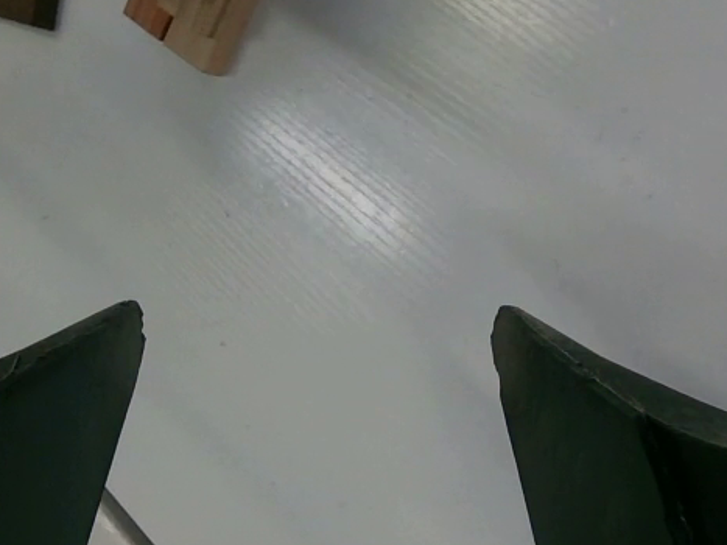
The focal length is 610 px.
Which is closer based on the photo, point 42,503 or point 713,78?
point 42,503

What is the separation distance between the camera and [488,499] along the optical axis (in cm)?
27.3

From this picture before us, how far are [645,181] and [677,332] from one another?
0.057 m

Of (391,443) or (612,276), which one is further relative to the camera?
(391,443)

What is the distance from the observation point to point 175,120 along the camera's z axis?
31.2cm

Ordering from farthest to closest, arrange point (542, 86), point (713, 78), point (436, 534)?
1. point (436, 534)
2. point (542, 86)
3. point (713, 78)

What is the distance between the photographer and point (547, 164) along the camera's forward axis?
24.1 cm

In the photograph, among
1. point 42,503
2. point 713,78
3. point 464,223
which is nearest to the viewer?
point 42,503

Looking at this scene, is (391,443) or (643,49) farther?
(391,443)

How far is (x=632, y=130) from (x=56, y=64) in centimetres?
30.7

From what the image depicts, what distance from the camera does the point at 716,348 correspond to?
0.748ft

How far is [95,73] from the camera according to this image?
0.329 metres

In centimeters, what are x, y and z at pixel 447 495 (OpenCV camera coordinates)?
(3.7, 10.0, 28.1)

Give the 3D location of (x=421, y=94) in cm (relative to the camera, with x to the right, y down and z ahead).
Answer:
(2.4, -7.6, 25.7)

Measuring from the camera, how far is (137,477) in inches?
14.21

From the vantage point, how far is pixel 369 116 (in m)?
0.268

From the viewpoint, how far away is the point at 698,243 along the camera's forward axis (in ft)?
0.738

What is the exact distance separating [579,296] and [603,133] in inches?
2.50

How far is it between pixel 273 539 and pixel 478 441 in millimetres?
131

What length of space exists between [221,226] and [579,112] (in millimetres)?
176

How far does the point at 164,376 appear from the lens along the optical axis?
0.341 m

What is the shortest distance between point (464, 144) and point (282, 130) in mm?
88

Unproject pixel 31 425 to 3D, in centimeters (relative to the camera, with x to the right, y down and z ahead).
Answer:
(-5.3, 2.5, 9.6)
